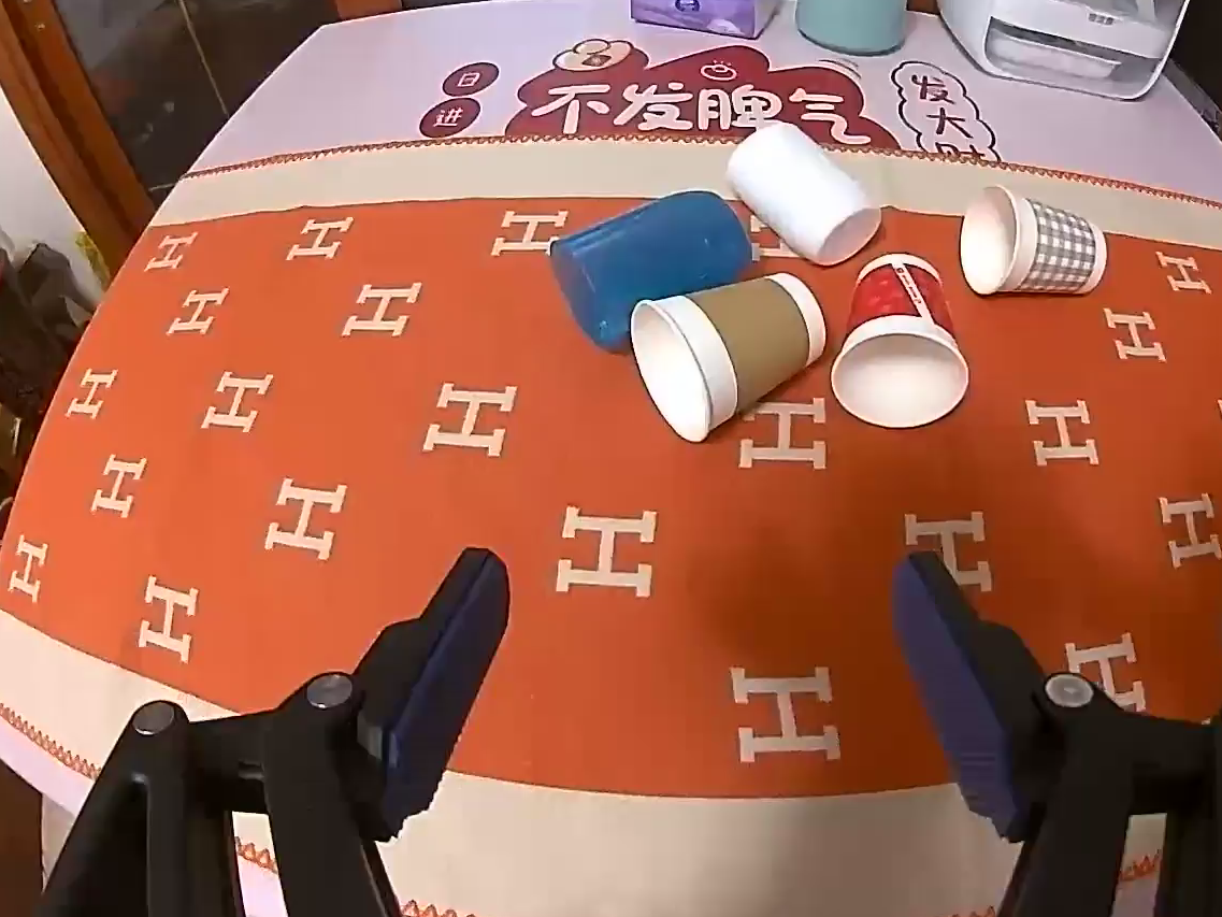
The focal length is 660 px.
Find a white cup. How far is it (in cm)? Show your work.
Location: (801, 194)
Endpoints: (745, 140), (859, 250)
Size in the image = sqrt((859 - 745)^2 + (250 - 140)^2) = 158 px
Real size: about 10.5 cm
Depth = focal length * real size / size in the image = 660 * 10.5 / 158 = 43.9 cm
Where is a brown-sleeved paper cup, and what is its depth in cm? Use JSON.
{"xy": [717, 348], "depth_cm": 31.6}
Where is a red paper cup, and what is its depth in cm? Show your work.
Location: (902, 373)
Endpoints: (886, 425), (930, 265)
Size in the image = sqrt((930 - 886)^2 + (425 - 265)^2) = 166 px
Real size: about 9.5 cm
Depth = focal length * real size / size in the image = 660 * 9.5 / 166 = 37.8 cm
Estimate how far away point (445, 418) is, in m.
0.360
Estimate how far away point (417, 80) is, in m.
0.577
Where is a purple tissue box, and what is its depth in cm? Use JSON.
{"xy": [729, 9], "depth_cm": 59.7}
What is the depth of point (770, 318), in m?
0.336
